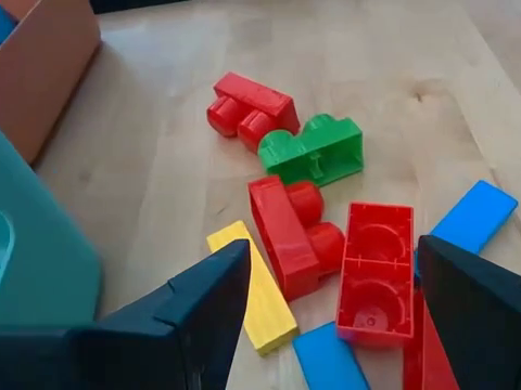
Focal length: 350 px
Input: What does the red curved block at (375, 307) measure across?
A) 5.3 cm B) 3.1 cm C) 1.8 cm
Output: B) 3.1 cm
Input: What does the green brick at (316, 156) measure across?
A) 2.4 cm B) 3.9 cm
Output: B) 3.9 cm
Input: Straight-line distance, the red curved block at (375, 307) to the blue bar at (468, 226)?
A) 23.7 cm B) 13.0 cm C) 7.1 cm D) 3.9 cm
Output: C) 7.1 cm
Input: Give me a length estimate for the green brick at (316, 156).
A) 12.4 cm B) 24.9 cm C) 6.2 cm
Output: C) 6.2 cm
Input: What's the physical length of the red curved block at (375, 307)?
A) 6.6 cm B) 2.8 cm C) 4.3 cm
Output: A) 6.6 cm
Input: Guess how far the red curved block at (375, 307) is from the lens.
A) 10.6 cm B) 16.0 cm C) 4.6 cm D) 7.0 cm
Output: B) 16.0 cm
